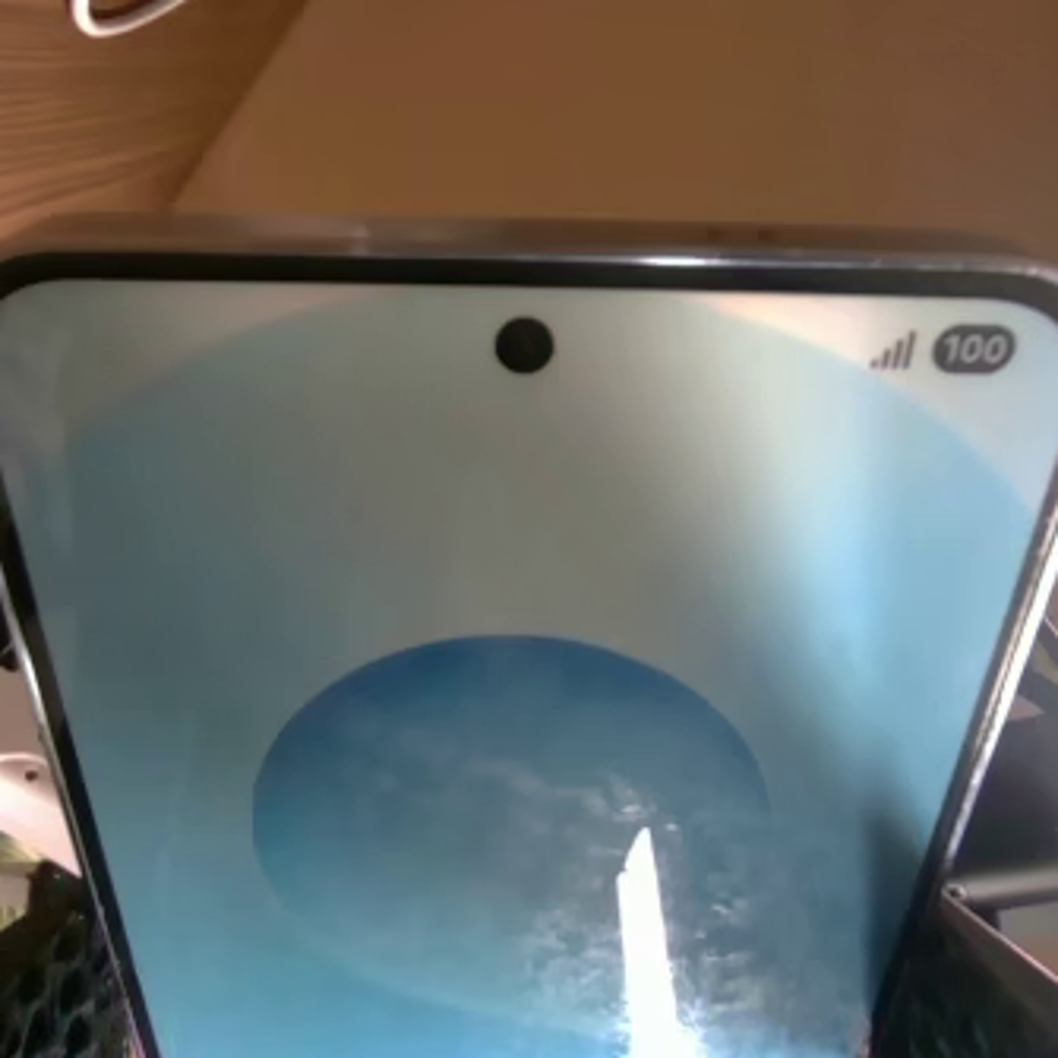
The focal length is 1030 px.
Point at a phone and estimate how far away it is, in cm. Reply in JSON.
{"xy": [529, 525], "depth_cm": 6.5}
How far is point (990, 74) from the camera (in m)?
0.754
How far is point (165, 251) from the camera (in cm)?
5.7
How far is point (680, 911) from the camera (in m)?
0.081
